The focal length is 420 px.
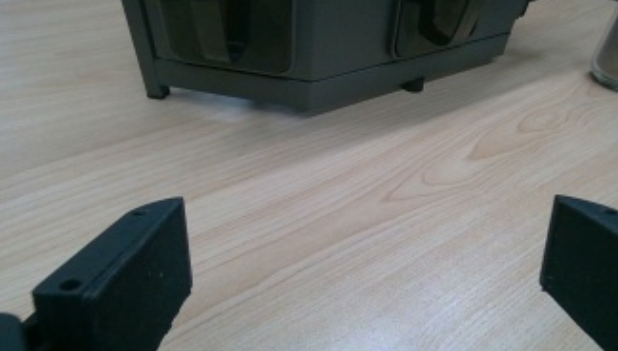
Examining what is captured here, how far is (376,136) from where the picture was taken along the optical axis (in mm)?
220

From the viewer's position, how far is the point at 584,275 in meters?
0.080

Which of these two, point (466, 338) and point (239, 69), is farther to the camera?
point (239, 69)

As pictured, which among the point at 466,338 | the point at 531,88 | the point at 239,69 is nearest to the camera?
the point at 466,338

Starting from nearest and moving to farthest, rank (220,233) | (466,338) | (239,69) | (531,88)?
(466,338)
(220,233)
(239,69)
(531,88)

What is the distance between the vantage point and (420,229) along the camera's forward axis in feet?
0.544

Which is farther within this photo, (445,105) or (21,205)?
(445,105)

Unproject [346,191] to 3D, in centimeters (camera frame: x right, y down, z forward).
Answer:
(1.7, 0.7, 18.3)

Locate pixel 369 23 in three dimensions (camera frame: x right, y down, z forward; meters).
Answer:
(0.031, -0.077, 0.211)

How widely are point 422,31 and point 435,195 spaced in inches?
3.91

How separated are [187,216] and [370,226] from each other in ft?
0.243

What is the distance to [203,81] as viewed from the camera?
0.226 m

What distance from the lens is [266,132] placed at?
22.0 centimetres

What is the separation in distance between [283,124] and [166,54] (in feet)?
0.231

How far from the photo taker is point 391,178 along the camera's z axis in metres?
0.192

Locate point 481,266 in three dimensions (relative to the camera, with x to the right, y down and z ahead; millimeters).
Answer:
(65, 34, 151)

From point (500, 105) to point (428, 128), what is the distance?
60 millimetres

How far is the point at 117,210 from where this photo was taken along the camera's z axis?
17.0cm

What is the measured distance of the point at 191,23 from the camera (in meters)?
0.198

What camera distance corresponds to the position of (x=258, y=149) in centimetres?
20.7

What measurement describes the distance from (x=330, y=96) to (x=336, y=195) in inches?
2.63

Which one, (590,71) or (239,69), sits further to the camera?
(590,71)

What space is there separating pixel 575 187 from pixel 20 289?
0.230m
